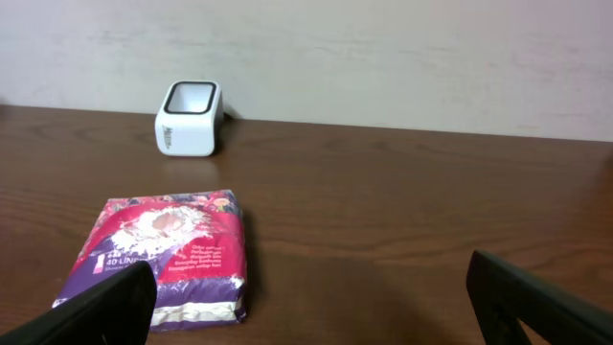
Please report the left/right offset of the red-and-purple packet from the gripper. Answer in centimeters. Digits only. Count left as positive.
+10.6
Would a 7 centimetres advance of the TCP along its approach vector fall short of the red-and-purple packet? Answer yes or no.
Yes.
